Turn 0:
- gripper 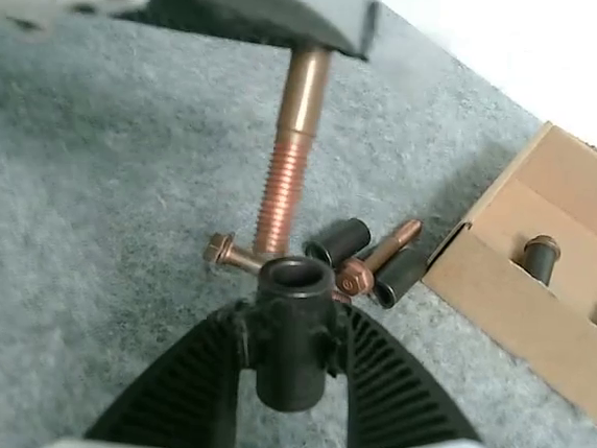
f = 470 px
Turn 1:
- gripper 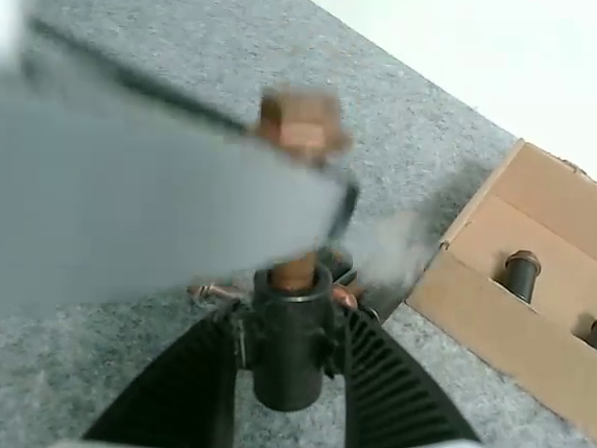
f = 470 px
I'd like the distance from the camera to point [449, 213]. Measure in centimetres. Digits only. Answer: 33.0
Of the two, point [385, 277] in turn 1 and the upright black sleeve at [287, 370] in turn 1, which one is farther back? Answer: point [385, 277] in turn 1
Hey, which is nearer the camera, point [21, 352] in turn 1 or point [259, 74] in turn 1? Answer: point [21, 352] in turn 1
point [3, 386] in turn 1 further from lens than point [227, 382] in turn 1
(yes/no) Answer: Yes
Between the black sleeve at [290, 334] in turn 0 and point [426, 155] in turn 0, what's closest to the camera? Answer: black sleeve at [290, 334] in turn 0
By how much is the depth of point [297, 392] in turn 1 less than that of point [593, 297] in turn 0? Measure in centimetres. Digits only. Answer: 17.2
